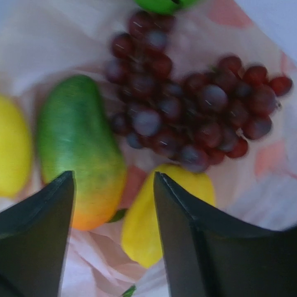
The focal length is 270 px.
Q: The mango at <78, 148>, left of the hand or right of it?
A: left
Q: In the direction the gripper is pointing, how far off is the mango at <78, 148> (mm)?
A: 38
